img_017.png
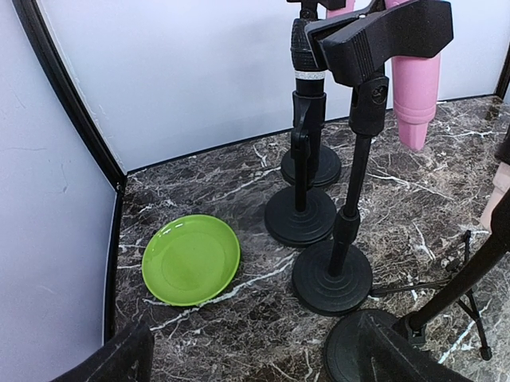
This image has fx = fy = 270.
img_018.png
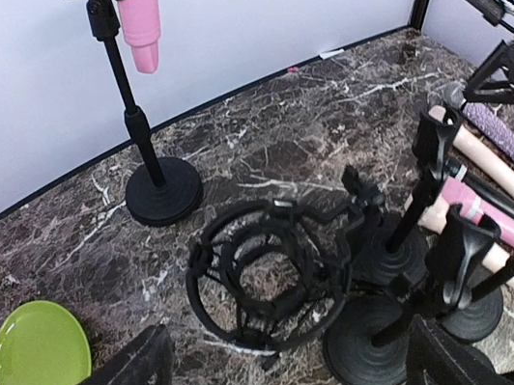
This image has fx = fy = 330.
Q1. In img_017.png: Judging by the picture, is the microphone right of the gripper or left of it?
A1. right

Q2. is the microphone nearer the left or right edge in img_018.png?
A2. left

